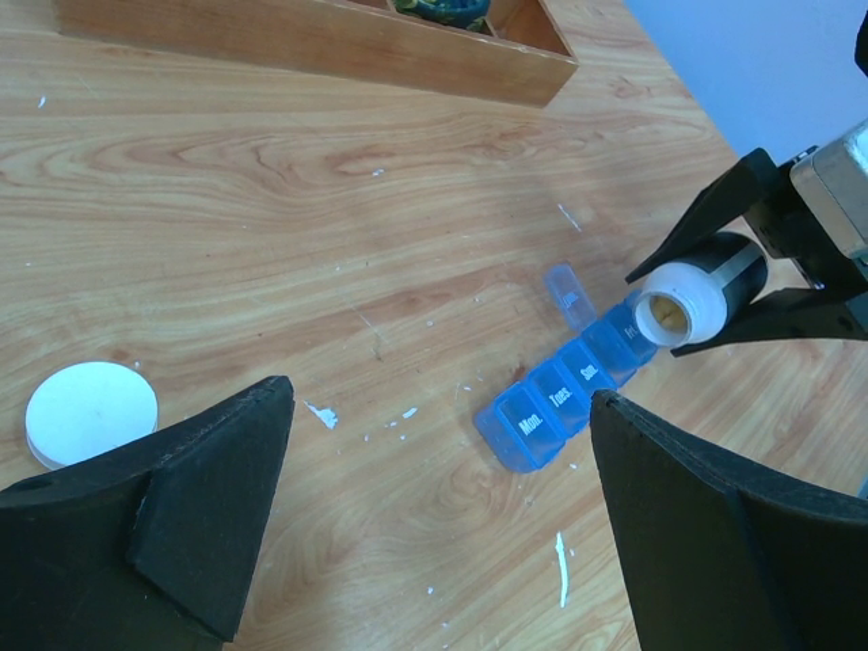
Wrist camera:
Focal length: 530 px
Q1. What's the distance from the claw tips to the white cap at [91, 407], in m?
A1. 0.125 metres.

